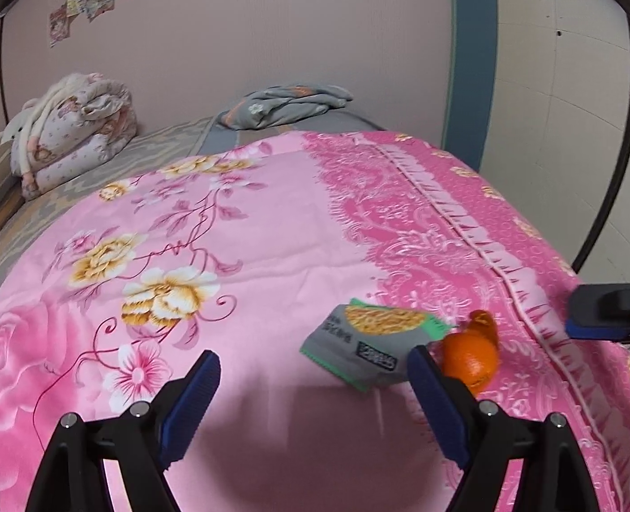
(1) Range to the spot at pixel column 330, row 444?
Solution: 128 mm
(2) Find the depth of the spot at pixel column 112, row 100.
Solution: 867 mm
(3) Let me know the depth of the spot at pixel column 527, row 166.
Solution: 869 mm
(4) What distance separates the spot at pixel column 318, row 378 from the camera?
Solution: 160 mm
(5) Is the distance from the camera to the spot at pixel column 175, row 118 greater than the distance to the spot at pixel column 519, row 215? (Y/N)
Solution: Y
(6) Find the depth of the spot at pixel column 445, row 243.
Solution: 263 mm
